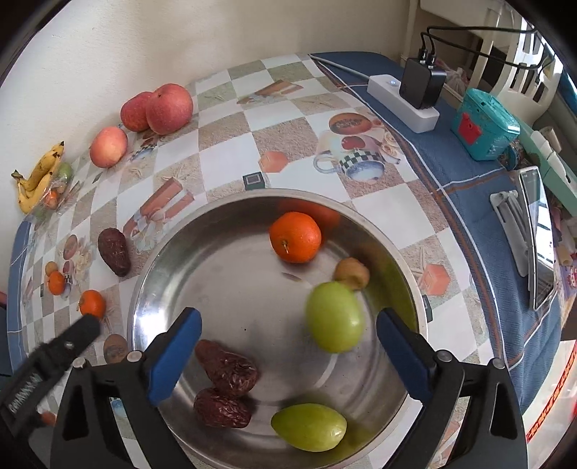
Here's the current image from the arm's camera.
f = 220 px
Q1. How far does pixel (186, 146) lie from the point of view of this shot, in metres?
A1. 0.249 meters.

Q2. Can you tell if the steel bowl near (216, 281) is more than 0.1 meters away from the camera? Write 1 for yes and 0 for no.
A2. 1

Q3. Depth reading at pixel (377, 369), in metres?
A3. 0.147 meters.

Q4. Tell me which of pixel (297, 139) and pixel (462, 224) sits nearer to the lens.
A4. Pixel (462, 224).

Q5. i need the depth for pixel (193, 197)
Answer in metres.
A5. 0.221 meters.

